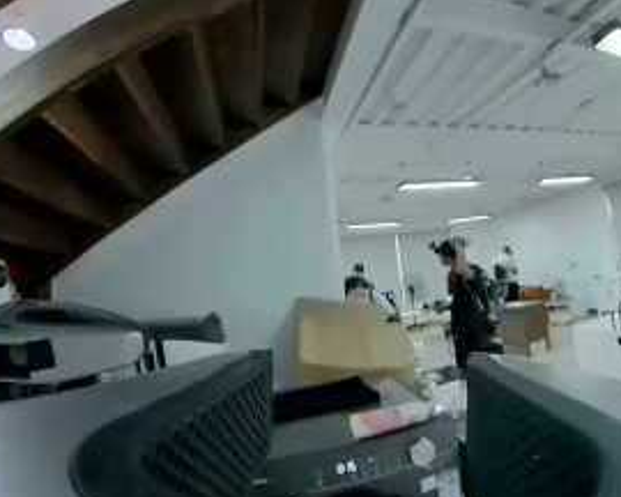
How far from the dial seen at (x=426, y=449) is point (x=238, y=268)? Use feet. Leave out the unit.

5.3

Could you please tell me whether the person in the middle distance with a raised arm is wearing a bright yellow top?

No, their clothing is dark.

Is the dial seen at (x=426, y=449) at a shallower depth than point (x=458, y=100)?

yes

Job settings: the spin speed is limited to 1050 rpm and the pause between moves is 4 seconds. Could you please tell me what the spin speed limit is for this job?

The spin speed is limited to 1050 rpm.

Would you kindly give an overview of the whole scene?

The view looks out past two dark gripper jaws over a dark control panel, with a cardboard-coloured box just behind it. Beyond is a bright, white-walled room with ceiling lights, where a few people are standing or working. The underside of a brown staircase slopes across the upper left.

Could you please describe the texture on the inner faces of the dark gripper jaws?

The inner faces have a mesh-like grid of small raised or recessed cells.

